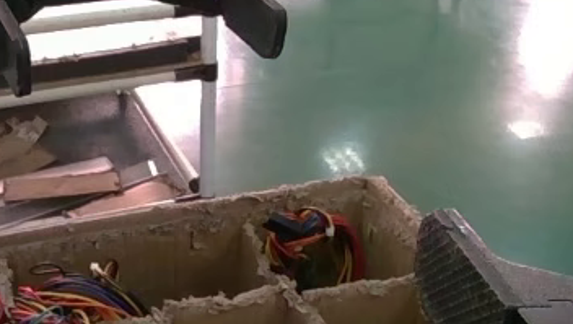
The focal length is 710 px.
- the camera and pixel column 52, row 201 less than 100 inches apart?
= yes
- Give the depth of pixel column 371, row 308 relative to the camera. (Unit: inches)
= 19.6
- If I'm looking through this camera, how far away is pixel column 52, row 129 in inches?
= 66.7
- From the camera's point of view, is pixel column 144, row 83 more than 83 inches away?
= no
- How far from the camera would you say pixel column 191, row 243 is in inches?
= 20.7
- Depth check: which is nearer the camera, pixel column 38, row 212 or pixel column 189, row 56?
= pixel column 189, row 56
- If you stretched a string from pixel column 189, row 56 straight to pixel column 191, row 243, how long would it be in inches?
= 28.0
